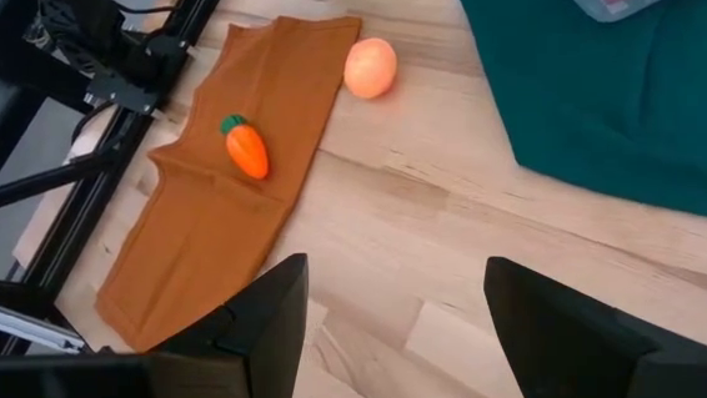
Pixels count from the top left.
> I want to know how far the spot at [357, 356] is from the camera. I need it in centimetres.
Around 34.1 centimeters
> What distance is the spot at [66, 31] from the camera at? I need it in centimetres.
Around 48.7 centimeters
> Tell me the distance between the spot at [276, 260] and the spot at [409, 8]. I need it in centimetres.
Around 30.5 centimeters
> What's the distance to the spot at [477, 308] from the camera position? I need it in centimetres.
Around 30.9 centimeters
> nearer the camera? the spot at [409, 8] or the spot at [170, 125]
The spot at [409, 8]
